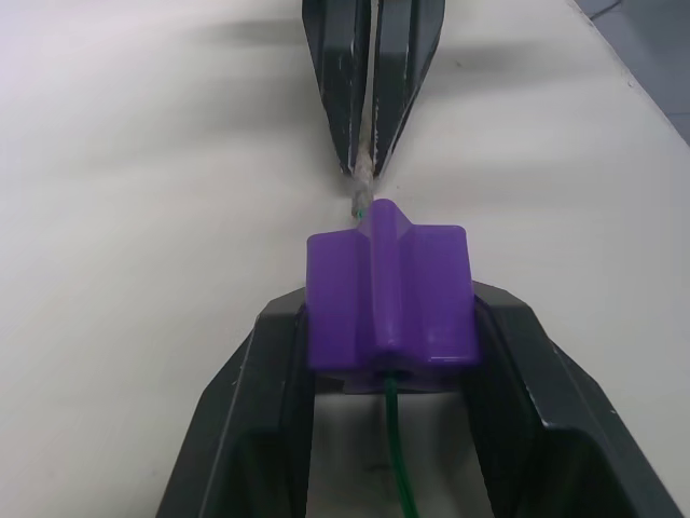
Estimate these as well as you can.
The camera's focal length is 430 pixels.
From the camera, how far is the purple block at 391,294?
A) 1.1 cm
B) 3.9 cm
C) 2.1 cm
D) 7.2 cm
D) 7.2 cm
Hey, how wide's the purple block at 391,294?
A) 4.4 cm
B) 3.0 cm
B) 3.0 cm
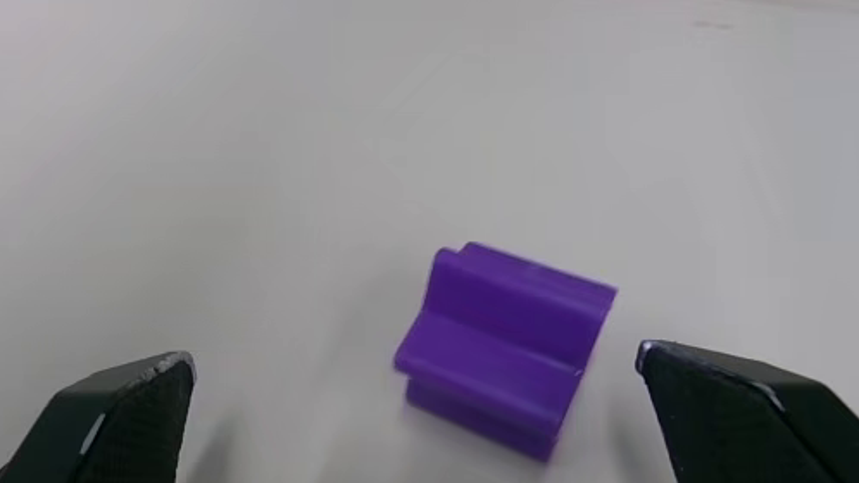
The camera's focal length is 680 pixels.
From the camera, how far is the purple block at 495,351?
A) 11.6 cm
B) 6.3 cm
A) 11.6 cm
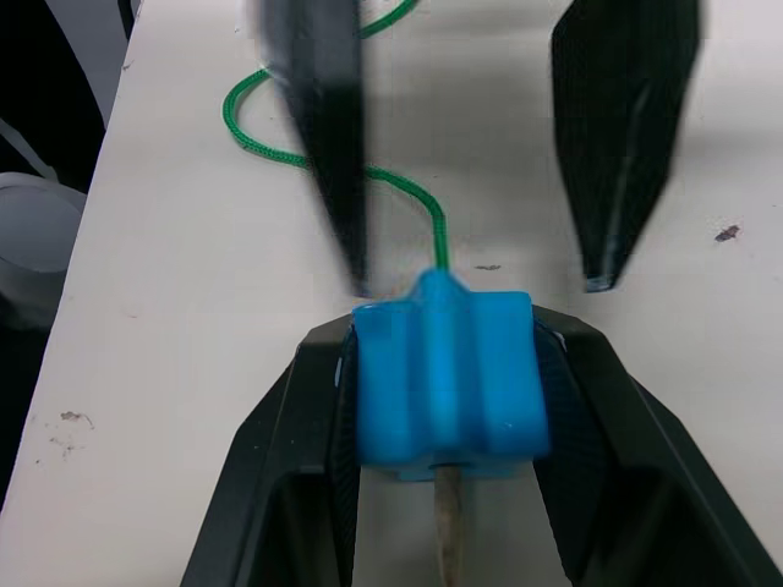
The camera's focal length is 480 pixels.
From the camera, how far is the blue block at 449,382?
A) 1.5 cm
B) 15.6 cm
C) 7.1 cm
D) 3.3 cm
C) 7.1 cm
